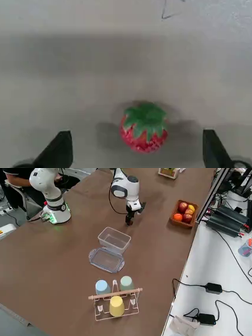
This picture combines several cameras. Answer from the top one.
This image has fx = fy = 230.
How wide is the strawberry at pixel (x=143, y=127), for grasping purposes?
3.2 centimeters

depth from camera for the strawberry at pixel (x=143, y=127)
14.7 centimeters

